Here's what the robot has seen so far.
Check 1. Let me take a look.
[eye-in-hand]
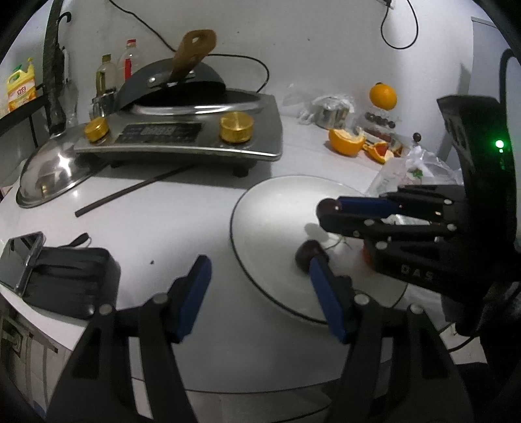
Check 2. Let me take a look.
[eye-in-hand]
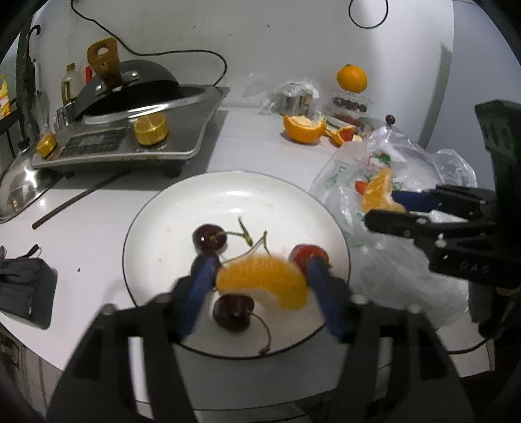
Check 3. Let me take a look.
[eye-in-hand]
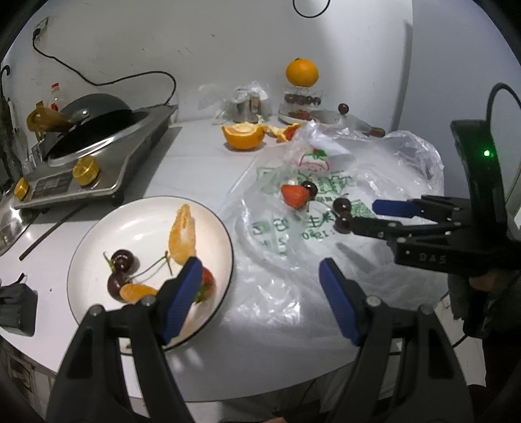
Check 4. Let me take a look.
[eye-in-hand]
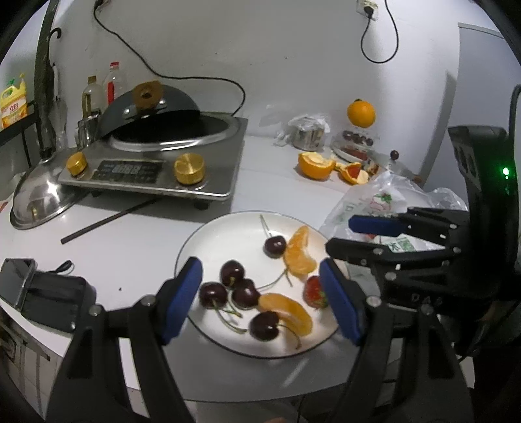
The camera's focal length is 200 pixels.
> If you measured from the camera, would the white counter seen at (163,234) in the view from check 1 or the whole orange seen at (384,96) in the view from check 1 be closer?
the white counter
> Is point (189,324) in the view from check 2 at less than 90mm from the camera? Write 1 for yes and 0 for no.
1
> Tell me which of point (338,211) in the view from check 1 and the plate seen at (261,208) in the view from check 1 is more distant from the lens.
the plate seen at (261,208) in the view from check 1
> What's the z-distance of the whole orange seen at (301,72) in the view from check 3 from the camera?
445mm
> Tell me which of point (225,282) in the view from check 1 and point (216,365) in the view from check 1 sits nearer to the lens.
point (216,365) in the view from check 1
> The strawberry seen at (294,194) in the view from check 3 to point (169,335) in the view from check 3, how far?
216mm
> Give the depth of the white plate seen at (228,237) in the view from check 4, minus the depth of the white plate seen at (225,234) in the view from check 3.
60mm
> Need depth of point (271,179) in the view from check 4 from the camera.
418mm
